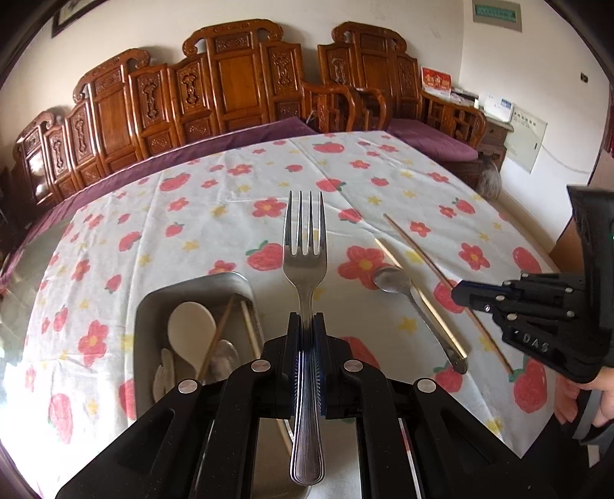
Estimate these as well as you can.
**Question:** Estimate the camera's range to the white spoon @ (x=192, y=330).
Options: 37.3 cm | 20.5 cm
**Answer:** 20.5 cm

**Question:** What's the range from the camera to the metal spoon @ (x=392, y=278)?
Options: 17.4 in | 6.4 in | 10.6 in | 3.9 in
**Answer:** 10.6 in

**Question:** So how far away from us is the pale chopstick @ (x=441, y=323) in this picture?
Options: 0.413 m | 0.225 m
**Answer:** 0.225 m

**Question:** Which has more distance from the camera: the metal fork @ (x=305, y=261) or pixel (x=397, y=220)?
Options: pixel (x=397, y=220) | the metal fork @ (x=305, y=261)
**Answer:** pixel (x=397, y=220)

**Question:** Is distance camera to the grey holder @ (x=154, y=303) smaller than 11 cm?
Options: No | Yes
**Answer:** No

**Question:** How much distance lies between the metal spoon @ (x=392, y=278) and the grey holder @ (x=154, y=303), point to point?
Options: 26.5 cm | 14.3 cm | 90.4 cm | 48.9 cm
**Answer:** 26.5 cm

